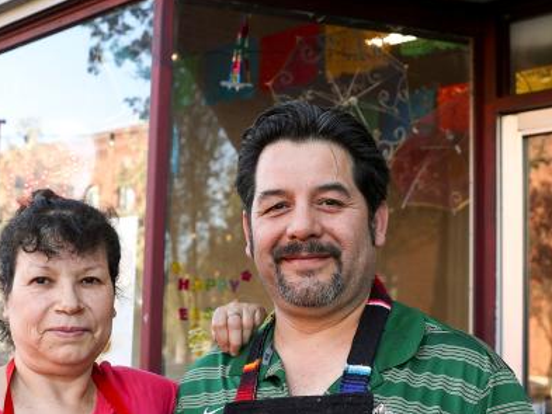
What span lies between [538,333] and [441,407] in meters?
2.52

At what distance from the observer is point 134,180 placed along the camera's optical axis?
11.8 ft

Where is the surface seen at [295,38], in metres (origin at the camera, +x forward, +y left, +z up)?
(3.78, -0.07, 0.64)

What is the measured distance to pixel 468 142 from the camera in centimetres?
401

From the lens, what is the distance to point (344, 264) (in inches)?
74.8

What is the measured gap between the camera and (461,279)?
13.2 ft

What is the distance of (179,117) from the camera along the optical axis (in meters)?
3.56

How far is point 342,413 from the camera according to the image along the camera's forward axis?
177 cm

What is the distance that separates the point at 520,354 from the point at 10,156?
235 centimetres

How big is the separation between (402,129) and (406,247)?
55cm

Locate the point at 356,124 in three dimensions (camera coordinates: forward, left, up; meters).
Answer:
(2.02, -0.16, 0.17)

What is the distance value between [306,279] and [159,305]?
5.13ft

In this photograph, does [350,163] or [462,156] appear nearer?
[350,163]

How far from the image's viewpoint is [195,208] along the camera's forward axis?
3.60 m

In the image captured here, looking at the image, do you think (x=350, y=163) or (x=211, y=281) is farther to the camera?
(x=211, y=281)

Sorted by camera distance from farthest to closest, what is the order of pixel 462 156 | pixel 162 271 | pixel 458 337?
1. pixel 462 156
2. pixel 162 271
3. pixel 458 337

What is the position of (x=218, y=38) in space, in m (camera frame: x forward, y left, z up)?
(3.66, 0.22, 0.62)

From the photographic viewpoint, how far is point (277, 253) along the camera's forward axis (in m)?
1.93

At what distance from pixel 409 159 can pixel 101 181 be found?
1.32 metres

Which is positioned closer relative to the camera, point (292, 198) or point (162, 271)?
point (292, 198)

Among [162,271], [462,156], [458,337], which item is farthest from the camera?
[462,156]

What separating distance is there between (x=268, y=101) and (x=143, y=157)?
641 millimetres

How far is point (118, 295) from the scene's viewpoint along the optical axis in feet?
7.33
